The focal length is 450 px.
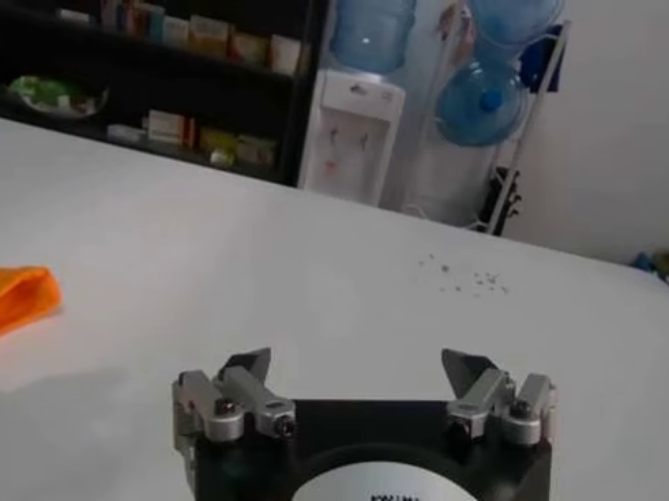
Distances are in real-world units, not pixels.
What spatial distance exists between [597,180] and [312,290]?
188.9cm

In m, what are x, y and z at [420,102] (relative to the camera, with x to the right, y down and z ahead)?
(0.349, -0.601, 1.817)

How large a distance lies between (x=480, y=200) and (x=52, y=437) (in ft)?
6.37

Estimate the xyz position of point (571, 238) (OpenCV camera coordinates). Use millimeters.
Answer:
(1075, -52, 2012)

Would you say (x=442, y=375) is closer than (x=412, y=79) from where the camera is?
Yes

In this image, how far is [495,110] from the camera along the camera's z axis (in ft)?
4.45

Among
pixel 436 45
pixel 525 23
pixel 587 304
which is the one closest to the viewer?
pixel 587 304

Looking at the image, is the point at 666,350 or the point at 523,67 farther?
the point at 523,67

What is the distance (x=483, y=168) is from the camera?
1915 mm

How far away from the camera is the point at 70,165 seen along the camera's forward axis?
0.56 m

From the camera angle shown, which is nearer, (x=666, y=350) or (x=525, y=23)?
(x=666, y=350)

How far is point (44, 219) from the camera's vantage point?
43.3 cm

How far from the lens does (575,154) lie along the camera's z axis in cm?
184.9

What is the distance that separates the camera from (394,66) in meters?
1.52

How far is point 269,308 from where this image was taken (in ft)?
1.25

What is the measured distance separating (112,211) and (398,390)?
352 mm

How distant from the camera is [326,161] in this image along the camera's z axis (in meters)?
1.59

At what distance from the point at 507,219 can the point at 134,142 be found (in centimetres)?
161.0

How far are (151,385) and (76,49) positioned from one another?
203.7 centimetres

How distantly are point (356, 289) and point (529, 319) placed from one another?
0.602 feet

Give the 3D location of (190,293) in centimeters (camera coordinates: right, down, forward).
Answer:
(-12.2, 3.6, 37.8)

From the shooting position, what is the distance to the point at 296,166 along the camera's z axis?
180.8 cm

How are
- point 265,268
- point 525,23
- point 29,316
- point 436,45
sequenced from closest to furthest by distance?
point 29,316
point 265,268
point 525,23
point 436,45
